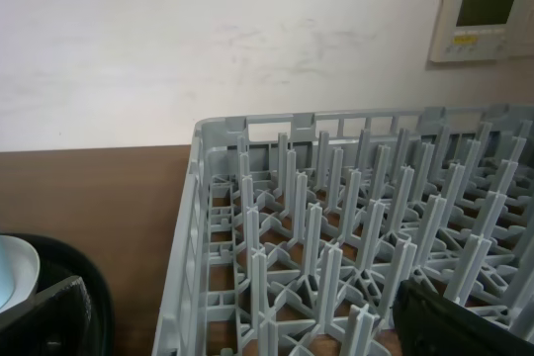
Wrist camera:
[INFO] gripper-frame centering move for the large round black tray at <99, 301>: Left: 12.8 centimetres, then down: 15.1 centimetres.
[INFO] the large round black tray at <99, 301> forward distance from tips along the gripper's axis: 14.3 centimetres.
